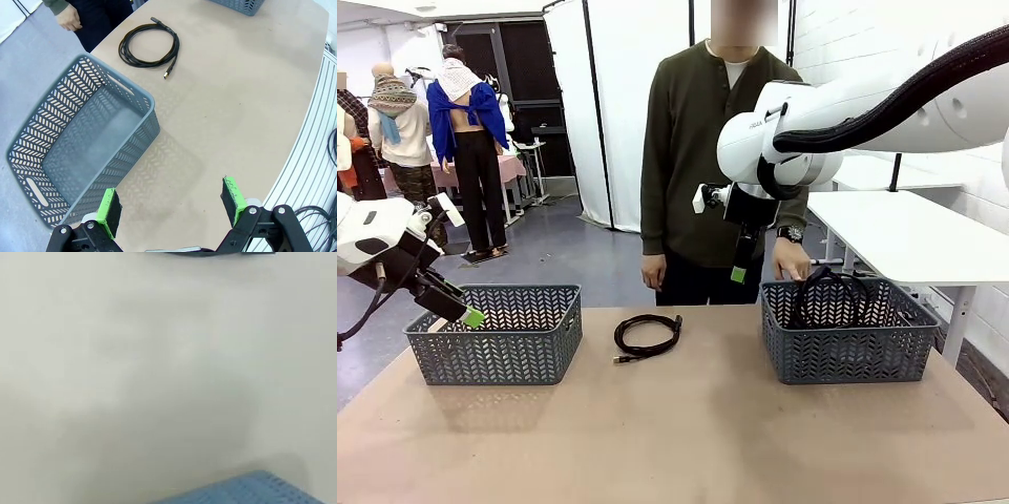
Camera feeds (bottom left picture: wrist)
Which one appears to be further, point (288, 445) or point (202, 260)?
point (288, 445)

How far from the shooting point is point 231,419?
36.2 centimetres

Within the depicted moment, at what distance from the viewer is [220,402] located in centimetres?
35.9

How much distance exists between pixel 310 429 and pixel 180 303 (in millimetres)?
168

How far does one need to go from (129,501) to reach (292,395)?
176 mm

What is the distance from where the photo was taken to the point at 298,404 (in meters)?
0.370

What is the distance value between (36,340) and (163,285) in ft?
0.377

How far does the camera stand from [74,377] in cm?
34.0

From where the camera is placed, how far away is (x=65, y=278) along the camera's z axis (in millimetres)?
333

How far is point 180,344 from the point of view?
35.0 cm

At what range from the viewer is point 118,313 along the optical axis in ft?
1.120

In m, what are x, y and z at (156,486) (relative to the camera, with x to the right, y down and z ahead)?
(-0.011, 0.095, 0.357)

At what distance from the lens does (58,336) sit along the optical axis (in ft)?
1.103

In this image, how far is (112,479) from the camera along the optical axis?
35.1 cm

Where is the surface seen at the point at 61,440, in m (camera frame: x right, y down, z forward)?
(-0.092, 0.051, 0.343)

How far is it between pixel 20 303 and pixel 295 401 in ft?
0.839

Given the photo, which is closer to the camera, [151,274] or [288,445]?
[151,274]

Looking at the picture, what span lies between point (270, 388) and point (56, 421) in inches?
7.42

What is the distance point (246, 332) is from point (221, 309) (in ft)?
0.098

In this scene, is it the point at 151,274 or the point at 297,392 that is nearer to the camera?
the point at 151,274

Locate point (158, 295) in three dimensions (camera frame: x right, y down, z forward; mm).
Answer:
(-9, -69, 345)
